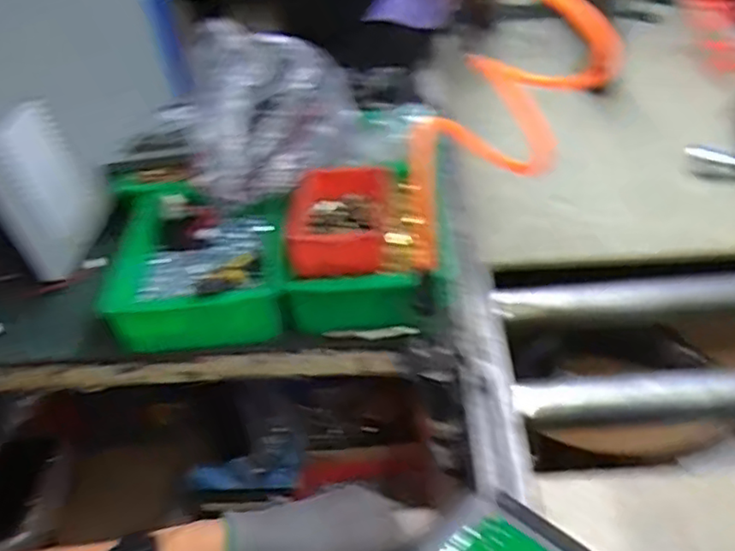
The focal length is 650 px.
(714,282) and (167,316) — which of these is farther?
(714,282)

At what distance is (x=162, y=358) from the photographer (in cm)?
68.7

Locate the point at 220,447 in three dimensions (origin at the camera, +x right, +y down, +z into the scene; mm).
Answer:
(-247, 289, 1090)

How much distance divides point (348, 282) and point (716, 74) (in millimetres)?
873

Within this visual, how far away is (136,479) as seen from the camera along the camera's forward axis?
1058 mm

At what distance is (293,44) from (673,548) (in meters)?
0.652

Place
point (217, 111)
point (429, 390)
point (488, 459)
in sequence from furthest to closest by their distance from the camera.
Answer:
point (429, 390) → point (217, 111) → point (488, 459)

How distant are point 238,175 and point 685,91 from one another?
815mm

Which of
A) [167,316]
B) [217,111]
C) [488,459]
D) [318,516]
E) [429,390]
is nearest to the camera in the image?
[318,516]

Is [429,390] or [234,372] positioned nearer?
[234,372]

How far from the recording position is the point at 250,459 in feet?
3.433

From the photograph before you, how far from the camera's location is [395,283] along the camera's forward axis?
65.8cm

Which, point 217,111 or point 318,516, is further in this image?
point 217,111

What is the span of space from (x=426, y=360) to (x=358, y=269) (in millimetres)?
129

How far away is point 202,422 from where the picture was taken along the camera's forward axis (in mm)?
1101

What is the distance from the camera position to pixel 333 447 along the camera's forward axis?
1.044 m

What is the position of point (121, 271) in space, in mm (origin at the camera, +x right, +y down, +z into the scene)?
(-298, -5, 789)

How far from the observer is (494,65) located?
592 millimetres

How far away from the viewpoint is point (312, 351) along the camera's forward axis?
0.680 meters

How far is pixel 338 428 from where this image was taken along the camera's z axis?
3.434 ft

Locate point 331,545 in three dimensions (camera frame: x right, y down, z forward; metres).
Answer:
(-0.025, 0.185, 0.447)

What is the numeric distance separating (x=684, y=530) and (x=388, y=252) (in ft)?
1.225

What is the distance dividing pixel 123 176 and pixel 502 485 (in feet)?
2.034
